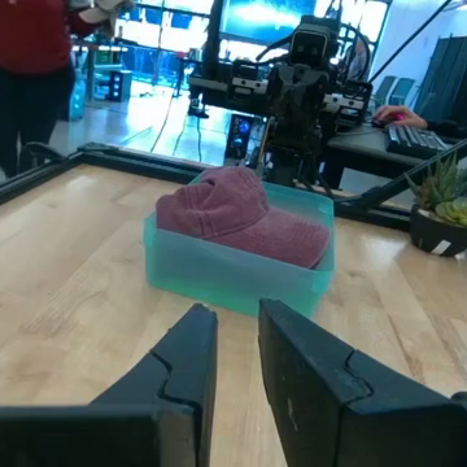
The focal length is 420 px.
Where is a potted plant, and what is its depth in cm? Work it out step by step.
Location: (449, 219)
Edge pixels: (432, 170), (458, 253)
Size in the image = sqrt((458 - 432)^2 + (253 - 170)^2) = 87 px
Real size ≈ 13.7 cm
Distance from the camera = focal length * real size / size in the image = 420 * 13.7 / 87 = 66.1 cm
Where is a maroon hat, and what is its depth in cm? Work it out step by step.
Location: (215, 212)
Edge pixels: (177, 191), (329, 232)
Size in the image = sqrt((329 - 177)^2 + (232 - 191)^2) = 157 px
Real size ≈ 16.5 cm
Distance from the camera = focal length * real size / size in the image = 420 * 16.5 / 157 = 44.1 cm
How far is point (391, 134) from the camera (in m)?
1.12
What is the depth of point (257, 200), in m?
0.47
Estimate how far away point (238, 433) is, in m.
0.28
